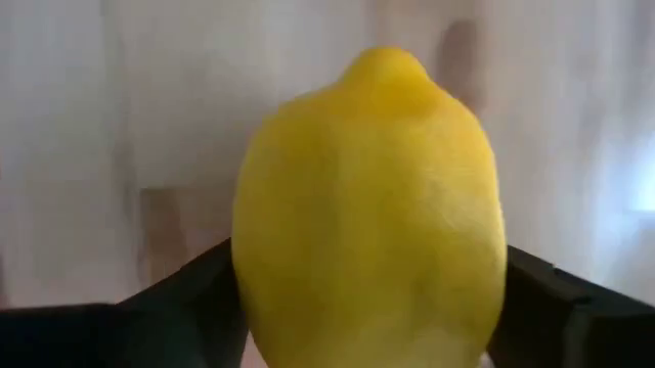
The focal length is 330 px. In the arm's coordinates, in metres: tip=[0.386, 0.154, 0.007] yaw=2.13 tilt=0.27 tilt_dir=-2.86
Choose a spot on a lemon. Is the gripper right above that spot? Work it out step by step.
Lemon: at (369, 205)
Going straight down, the gripper lands at: (365, 241)
Offset right in the picture ≈ -0.006 m
Offset up in the picture ≈ 0.019 m
Picture right, in the arm's axes = (cos(yaw), sin(yaw)) = (cos(2.13), sin(2.13)) = (-0.531, 0.848)
Picture up, in the arm's axes = (-sin(yaw), cos(yaw)) = (-0.848, -0.531)
Move = offset right × picture right + offset up × picture up = -0.006 × (-0.531, 0.848) + 0.019 × (-0.848, -0.531) = (-0.013, -0.015) m
Goal = tip + move = (0.386, 0.154) + (-0.013, -0.015) = (0.373, 0.139) m
Distance to move = √((-0.013)² + (-0.015)²) = 0.01985 m
Lined up (within 0.02 m)? 0.01985 < 0.02, so yes
